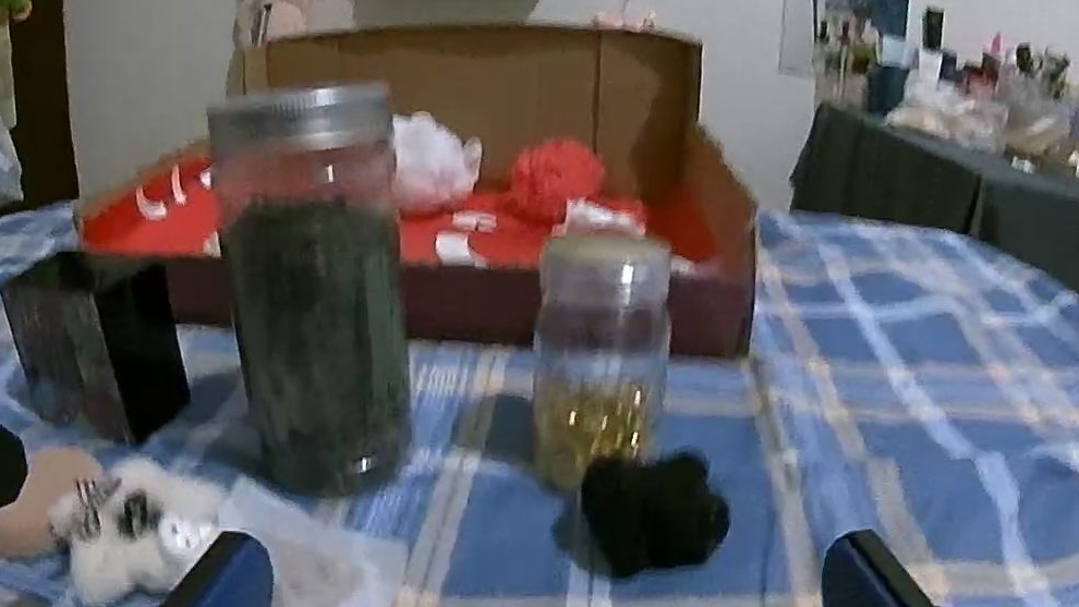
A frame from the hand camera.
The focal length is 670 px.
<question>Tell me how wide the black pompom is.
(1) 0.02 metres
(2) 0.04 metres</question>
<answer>2</answer>
